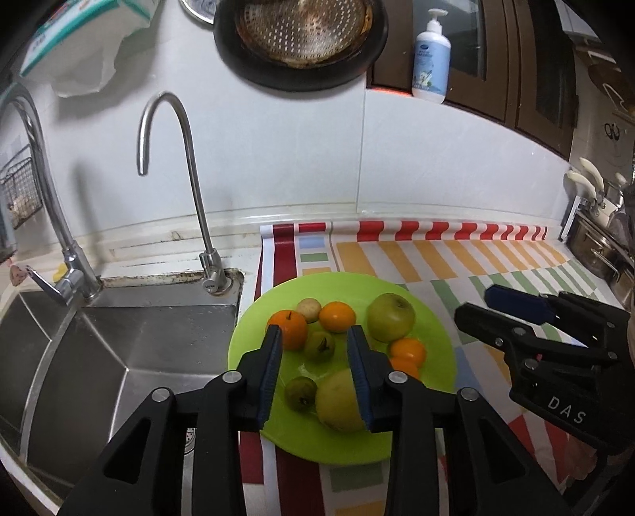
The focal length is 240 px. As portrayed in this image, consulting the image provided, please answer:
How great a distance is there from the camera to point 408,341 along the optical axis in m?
0.207

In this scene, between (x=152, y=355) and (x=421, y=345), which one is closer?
(x=421, y=345)

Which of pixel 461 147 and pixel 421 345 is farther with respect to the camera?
pixel 461 147

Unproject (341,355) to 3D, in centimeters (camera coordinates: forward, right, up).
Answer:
(22.6, 2.6, -8.3)

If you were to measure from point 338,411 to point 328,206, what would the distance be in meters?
0.307

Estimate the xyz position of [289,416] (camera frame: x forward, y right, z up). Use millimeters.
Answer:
(166, -19, -116)

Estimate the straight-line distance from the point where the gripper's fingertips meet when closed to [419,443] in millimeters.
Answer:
88

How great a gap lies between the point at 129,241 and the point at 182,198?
0.145 metres

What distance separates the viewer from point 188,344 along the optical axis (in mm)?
260

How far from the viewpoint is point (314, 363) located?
0.704ft

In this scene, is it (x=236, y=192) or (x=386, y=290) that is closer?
(x=386, y=290)

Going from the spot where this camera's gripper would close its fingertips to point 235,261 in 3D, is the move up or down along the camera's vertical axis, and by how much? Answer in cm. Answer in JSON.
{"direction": "up", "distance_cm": 4.7}

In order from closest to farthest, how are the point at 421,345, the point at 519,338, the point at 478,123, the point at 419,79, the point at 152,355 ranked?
the point at 519,338 < the point at 421,345 < the point at 152,355 < the point at 419,79 < the point at 478,123

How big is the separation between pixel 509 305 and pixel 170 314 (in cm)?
37.5

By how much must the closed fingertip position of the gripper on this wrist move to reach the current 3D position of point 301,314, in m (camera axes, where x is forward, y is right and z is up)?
(0.116, -0.013, -0.011)

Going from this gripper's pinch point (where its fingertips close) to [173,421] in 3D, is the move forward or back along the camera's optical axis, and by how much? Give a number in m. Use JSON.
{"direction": "back", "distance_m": 0.077}

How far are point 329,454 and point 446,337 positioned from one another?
16.4 cm

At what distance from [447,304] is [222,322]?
0.960 ft

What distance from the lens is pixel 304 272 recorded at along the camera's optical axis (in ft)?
1.113

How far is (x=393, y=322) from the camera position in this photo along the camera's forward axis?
0.214m

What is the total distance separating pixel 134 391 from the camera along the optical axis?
196mm

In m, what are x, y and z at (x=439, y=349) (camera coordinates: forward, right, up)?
(0.214, 0.126, -0.081)

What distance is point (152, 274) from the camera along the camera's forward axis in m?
0.340

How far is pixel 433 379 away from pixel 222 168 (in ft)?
1.231

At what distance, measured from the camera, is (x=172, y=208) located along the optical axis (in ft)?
1.130

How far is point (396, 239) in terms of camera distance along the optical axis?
0.408 metres

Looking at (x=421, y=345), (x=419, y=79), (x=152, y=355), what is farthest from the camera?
(x=419, y=79)
